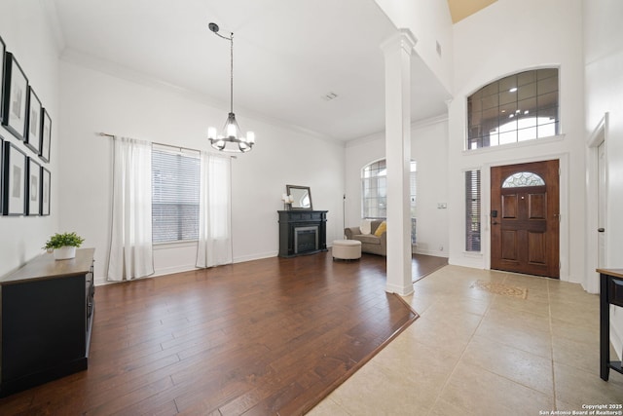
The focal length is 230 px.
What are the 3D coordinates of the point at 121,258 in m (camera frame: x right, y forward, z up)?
(-2.97, 3.61, -0.79)

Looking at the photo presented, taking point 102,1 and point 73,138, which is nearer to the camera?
point 102,1

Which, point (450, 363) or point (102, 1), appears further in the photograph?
point (102, 1)

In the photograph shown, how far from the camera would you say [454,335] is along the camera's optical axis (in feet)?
6.89

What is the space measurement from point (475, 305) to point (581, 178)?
2752mm

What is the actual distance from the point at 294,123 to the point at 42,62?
14.6ft

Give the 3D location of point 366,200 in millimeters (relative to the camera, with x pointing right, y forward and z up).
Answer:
(1751, 7359, 248)

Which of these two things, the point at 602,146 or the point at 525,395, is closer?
the point at 525,395

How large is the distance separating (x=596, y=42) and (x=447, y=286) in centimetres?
346

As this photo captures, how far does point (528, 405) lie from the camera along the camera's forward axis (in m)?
1.33

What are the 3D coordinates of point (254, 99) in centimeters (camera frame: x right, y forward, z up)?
(-118, 480, 225)

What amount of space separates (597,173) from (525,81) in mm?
2046

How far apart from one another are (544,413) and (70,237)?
3713mm

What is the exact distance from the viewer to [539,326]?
87.8 inches

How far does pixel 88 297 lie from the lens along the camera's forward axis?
1.98m

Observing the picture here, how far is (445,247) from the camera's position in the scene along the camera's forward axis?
5.61 m

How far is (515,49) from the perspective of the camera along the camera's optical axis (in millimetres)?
4031

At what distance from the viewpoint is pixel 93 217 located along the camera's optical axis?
3467 mm

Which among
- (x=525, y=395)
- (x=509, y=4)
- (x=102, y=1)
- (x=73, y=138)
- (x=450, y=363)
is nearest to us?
(x=525, y=395)

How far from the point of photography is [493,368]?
165 cm

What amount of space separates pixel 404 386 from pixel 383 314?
106 centimetres

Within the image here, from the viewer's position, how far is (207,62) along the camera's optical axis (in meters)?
3.60

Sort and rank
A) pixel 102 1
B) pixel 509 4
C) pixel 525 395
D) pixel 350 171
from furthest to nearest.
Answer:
pixel 350 171
pixel 509 4
pixel 102 1
pixel 525 395
